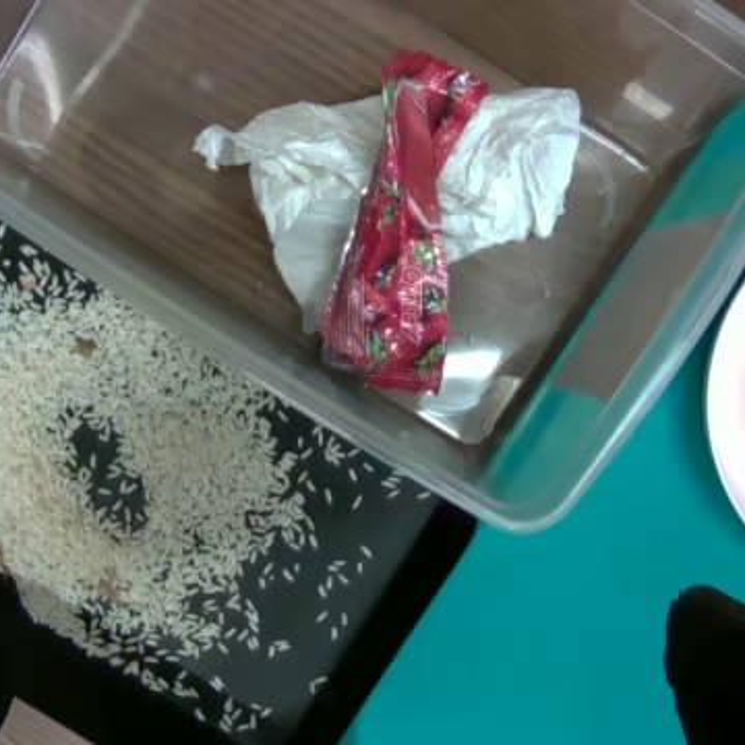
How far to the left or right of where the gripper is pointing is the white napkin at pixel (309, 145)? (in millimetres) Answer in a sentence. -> My estimate is 16 millimetres left.
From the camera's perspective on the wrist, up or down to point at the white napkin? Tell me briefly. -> Up.
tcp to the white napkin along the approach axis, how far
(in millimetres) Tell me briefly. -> 202 millimetres in the pointing direction.
